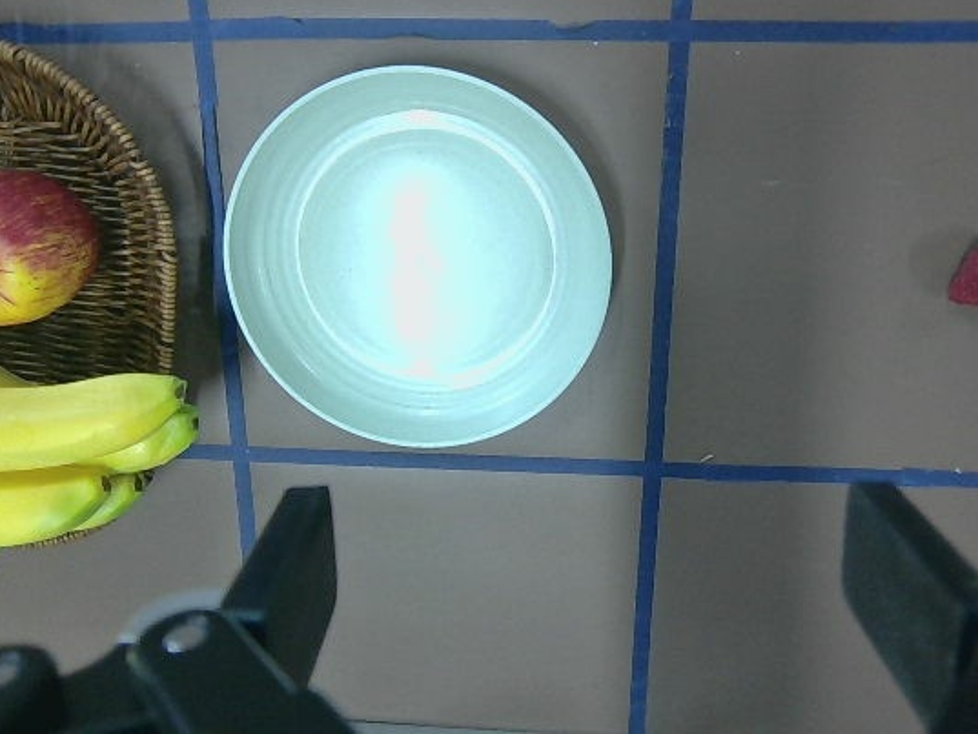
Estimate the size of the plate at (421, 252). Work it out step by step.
Physical size ≈ 19.7 cm
Opposite edges: (224, 255), (611, 255)
Apparent size = 611 - 224 = 387 px
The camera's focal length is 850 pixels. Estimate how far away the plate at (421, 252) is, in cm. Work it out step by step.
Distance from the camera = focal length × physical size / apparent size = 850 × 19.7 / 387 = 43.3 cm
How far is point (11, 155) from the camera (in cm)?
44.7
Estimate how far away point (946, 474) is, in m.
0.471
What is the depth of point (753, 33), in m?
0.412
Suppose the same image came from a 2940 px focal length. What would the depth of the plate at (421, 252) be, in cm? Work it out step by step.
Distance from the camera = focal length × physical size / apparent size = 2940 × 19.7 / 387 = 149.7 cm
